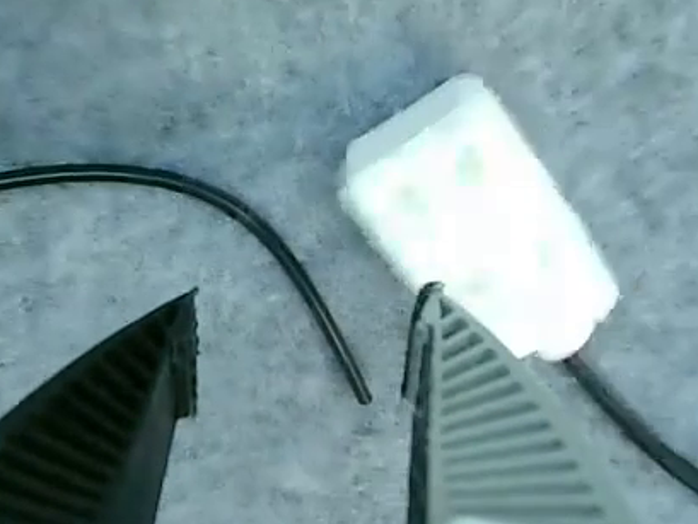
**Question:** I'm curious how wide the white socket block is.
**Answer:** I'd estimate 0.031m.

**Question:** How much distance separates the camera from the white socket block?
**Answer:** It's 0.134m away.

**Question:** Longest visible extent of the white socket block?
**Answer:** Maybe 0.056m.

